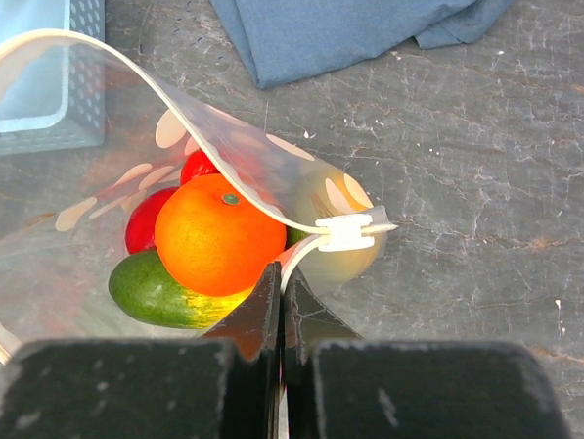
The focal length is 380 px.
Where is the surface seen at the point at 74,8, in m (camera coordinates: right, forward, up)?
(-0.194, 0.337, 0.188)

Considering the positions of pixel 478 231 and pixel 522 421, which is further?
pixel 478 231

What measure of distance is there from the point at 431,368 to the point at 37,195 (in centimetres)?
43.4

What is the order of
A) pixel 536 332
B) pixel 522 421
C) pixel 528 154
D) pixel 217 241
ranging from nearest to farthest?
pixel 522 421, pixel 217 241, pixel 536 332, pixel 528 154

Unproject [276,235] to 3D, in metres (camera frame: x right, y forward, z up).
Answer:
(-0.009, 0.219, -0.009)

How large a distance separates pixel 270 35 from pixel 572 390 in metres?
0.435

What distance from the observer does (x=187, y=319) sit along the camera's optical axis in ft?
0.777

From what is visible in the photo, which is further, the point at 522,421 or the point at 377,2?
the point at 377,2

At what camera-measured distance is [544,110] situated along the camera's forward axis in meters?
0.386

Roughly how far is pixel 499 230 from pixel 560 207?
0.212 ft

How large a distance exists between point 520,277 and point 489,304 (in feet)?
0.130

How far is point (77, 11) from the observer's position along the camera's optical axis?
343mm

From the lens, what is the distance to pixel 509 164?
1.235 feet

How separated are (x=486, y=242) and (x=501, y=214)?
32 millimetres

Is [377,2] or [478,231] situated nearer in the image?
[478,231]

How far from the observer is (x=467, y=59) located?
15.61 inches

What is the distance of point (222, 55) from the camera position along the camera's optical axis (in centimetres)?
40.2

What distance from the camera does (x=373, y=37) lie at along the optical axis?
0.388m

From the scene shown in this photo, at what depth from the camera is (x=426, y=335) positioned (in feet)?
1.143

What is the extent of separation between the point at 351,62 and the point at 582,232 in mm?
278

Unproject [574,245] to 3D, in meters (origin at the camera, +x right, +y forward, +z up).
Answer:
(0.268, 0.361, -0.025)

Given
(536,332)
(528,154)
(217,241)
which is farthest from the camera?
(528,154)

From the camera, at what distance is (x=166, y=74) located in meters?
0.399
